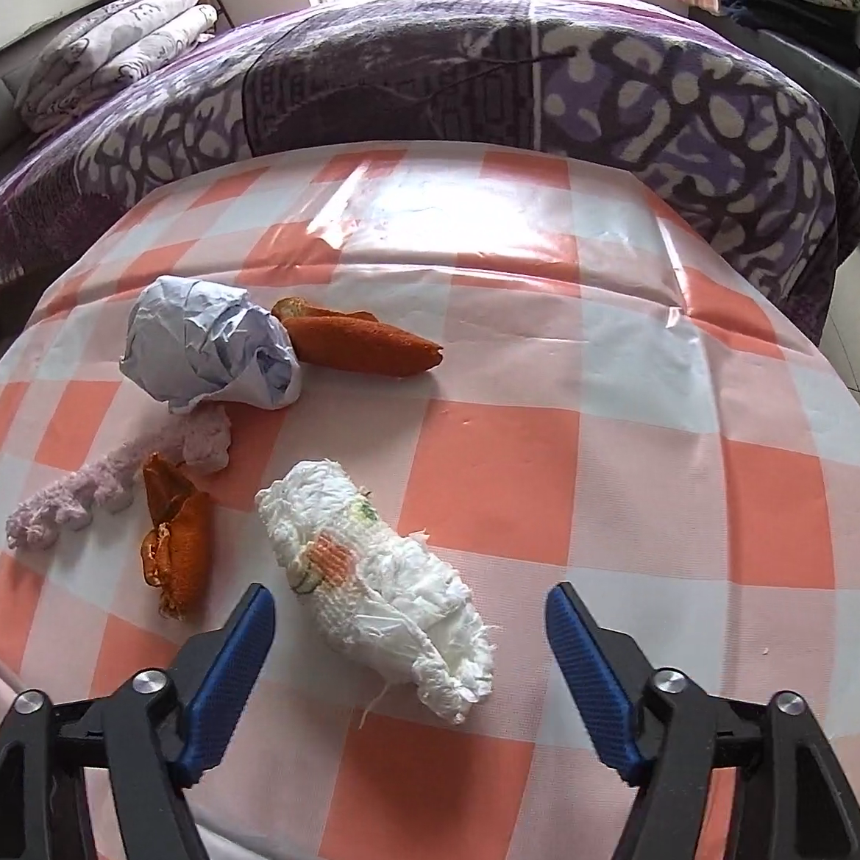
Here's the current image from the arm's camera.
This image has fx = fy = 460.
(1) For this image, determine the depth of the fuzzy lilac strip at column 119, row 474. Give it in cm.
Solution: 17 centimeters.
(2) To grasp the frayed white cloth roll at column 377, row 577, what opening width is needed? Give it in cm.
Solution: 4 centimeters.
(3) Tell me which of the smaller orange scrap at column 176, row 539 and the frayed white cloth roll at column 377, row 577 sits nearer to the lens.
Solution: The frayed white cloth roll.
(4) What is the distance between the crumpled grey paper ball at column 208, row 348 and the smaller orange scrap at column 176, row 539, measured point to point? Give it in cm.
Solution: 7 centimeters.
